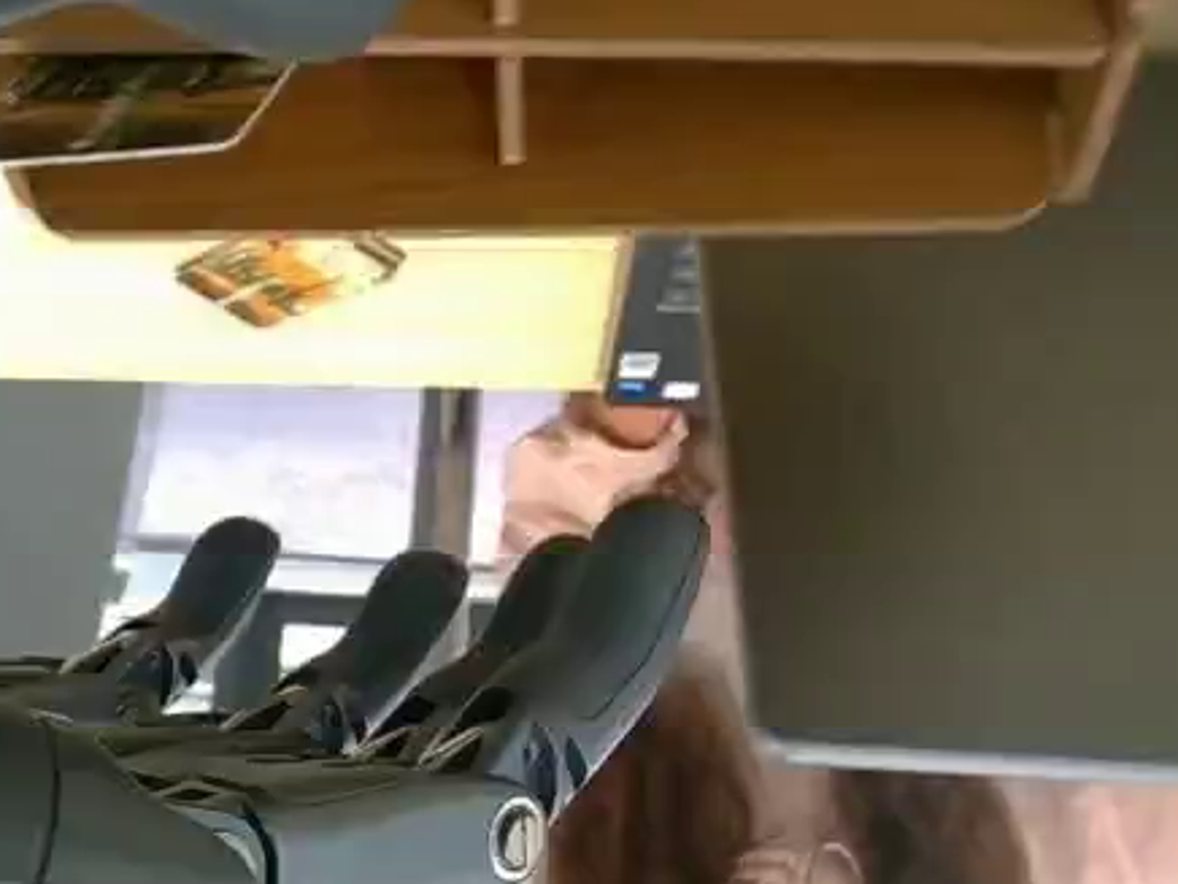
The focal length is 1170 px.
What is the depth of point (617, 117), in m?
0.23
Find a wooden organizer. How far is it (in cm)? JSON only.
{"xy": [787, 9], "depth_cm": 19.9}
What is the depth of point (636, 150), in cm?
22.2
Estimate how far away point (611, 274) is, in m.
0.51
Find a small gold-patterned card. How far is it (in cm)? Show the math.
Location: (287, 268)
Endpoints: (185, 287), (393, 277)
Span in the image = √((393 - 185)² + (287 - 277)²) = 208 px
Physical span ≈ 9.6 cm
Depth = focal length · physical span / span in the image = 1170 · 9.6 / 208 = 54.0 cm
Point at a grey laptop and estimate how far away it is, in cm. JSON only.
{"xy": [1111, 417], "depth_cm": 23.7}
